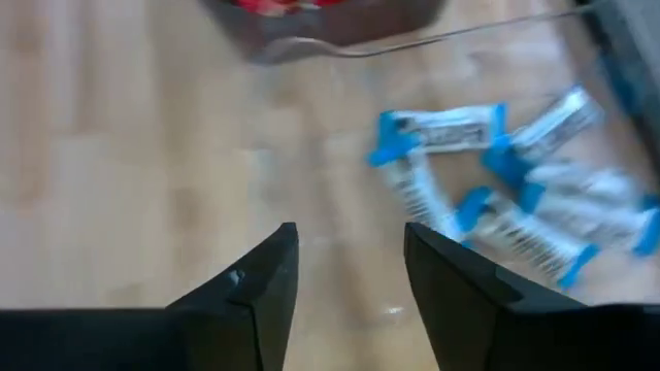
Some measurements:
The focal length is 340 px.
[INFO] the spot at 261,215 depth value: 10.1 in
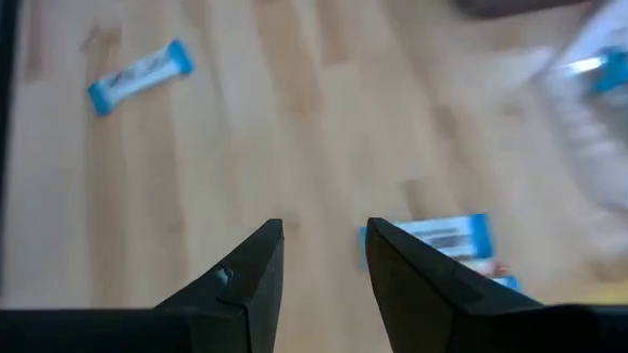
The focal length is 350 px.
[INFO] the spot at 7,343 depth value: 1.3 in
